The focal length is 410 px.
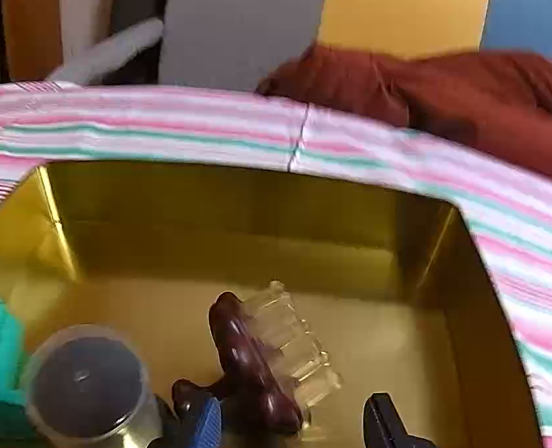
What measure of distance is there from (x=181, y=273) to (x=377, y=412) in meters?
0.164

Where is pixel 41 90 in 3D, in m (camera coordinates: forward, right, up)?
(0.485, -0.327, 0.202)

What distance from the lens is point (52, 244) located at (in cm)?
24.9

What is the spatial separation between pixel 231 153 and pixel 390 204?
6.37 inches

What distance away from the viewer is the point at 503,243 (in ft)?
0.983

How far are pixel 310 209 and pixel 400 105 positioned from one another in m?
0.281

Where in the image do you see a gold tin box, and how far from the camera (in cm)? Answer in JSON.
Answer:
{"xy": [235, 218], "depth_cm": 25.7}

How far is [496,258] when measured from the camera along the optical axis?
0.919 feet

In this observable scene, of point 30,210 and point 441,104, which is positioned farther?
point 441,104

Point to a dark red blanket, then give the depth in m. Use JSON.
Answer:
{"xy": [465, 99], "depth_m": 0.441}

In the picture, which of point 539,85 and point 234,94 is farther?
point 539,85

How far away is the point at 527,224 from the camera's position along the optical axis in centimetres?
33.5

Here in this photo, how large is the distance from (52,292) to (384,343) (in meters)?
0.196

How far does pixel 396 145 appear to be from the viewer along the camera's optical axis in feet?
1.342

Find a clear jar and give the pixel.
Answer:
(90, 395)

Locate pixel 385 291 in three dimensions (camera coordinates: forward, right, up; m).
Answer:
(0.238, 0.067, -0.040)

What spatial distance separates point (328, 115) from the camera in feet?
1.459

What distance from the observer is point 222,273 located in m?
0.238

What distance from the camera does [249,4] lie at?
0.857 m

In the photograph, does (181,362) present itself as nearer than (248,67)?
Yes
